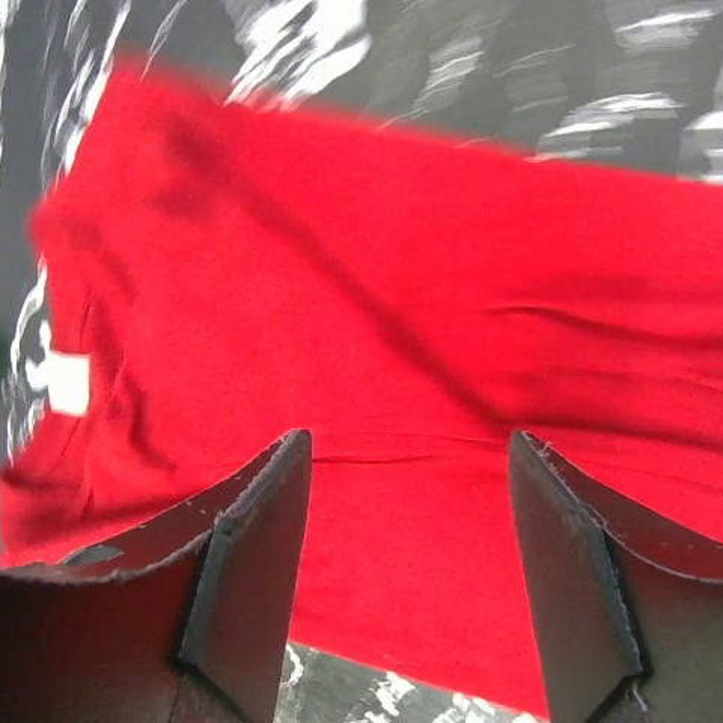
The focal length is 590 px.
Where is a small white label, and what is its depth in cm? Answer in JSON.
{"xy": [68, 369], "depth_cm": 31.8}
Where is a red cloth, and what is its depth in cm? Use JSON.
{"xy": [405, 294], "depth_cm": 27.7}
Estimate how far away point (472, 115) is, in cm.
27.5
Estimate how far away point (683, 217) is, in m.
0.249
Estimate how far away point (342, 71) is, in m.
0.288
